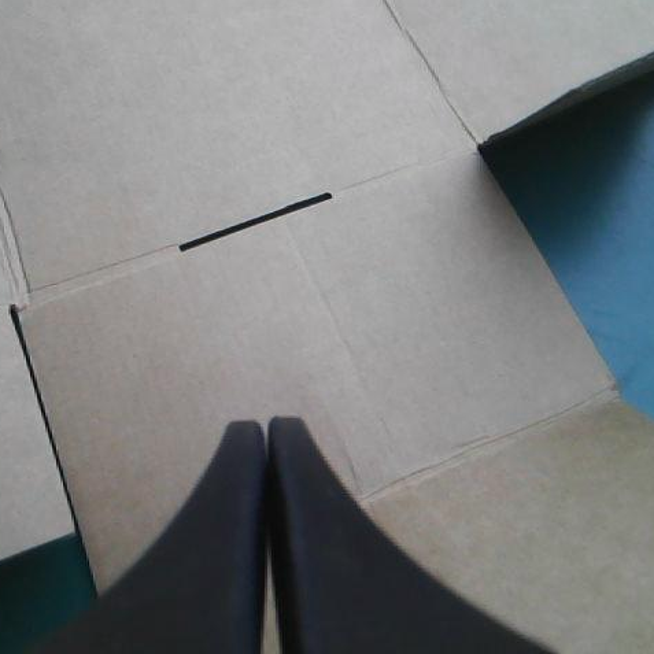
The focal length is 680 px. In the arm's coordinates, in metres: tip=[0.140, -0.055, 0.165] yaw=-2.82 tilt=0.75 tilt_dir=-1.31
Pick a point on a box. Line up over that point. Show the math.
Box: pixel (209, 107)
Going straight down, the gripper lands at: (252, 511)
Error right in the picture ≈ -0.014 m
Error up in the picture ≈ 0.149 m
Picture right, in the arm's axes = (cos(yaw), sin(yaw)) = (cos(-2.82), sin(-2.82)) = (-0.949, -0.316)
Picture up, in the arm's axes = (-sin(yaw), cos(yaw)) = (0.316, -0.949)
Move = error right × picture right + error up × picture up = -0.014 × (-0.949, -0.316) + 0.149 × (0.316, -0.949) = (0.060, -0.137) m
Goal = tip + move = (0.140, -0.055) + (0.060, -0.137) = (0.200, -0.192) m
Distance to move = √(0.060² + (-0.137)²) = 0.150 m
Lined up to begin with (within 0.02 m)? 0.150 ≥ 0.02, so no
